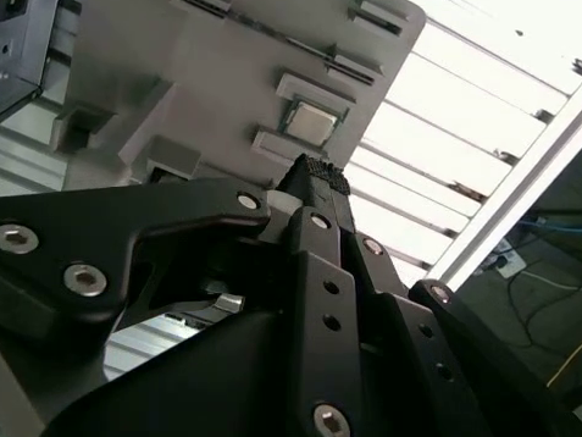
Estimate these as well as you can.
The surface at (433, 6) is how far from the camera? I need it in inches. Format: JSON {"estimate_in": 12.8}
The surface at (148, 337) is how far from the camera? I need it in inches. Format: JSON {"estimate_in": 19.9}
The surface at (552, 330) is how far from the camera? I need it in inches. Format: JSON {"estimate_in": 62.4}
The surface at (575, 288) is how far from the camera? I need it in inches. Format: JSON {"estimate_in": 58.5}
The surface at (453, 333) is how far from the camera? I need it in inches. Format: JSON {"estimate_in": 4.5}
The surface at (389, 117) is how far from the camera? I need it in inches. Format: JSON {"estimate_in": 14.5}
